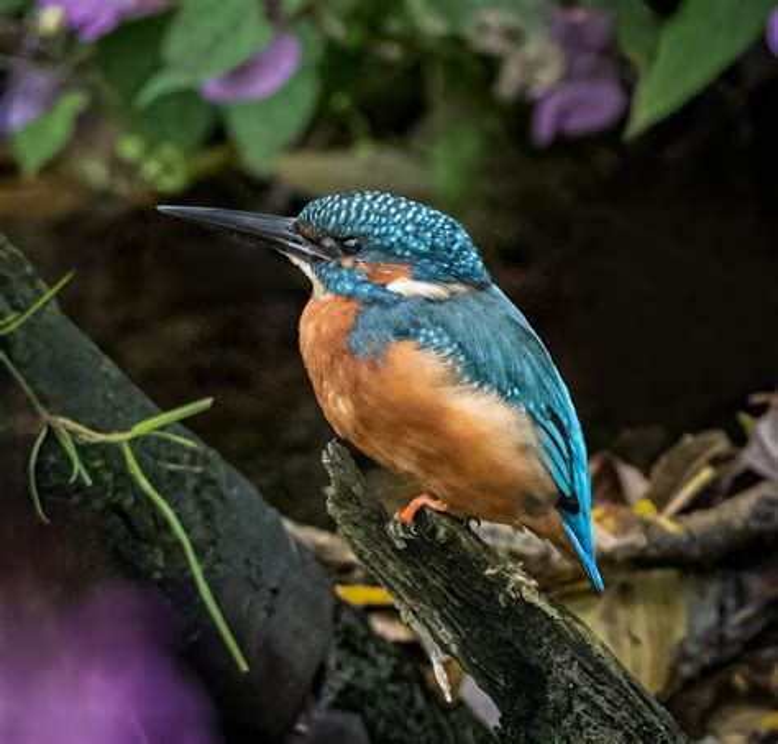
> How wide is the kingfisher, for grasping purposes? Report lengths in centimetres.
about 6.1 cm
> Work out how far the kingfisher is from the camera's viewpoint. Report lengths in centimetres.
about 64.3 cm
